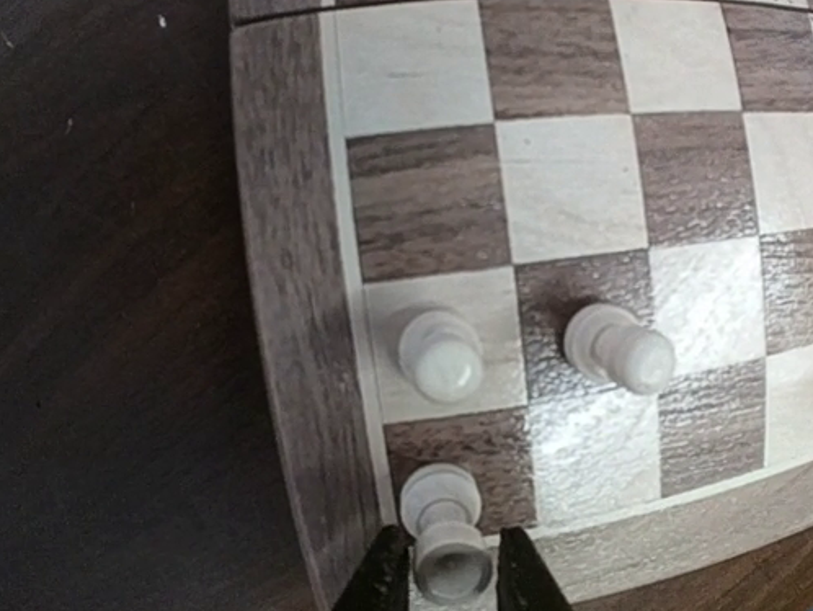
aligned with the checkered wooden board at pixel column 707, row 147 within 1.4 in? No
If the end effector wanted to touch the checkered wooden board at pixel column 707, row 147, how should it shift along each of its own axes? Right: 2.3 in, up: 2.5 in and forward: 2.1 in
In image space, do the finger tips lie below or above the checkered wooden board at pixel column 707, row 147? Below
